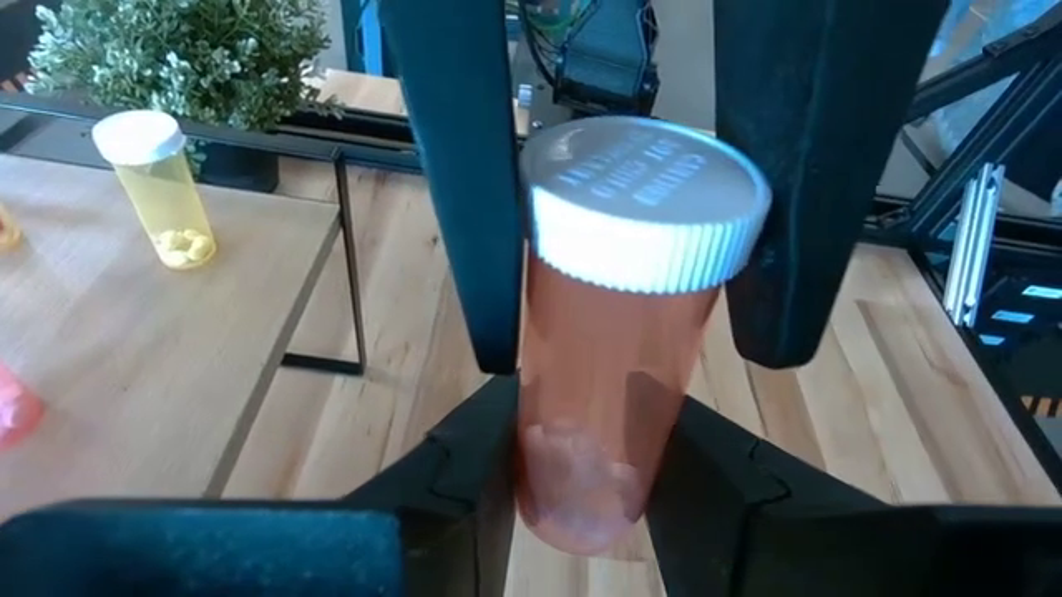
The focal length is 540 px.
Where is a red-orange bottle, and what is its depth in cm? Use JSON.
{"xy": [647, 196], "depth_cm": 5.8}
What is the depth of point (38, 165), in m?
0.26
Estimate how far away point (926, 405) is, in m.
0.43
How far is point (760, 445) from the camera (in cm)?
7.3
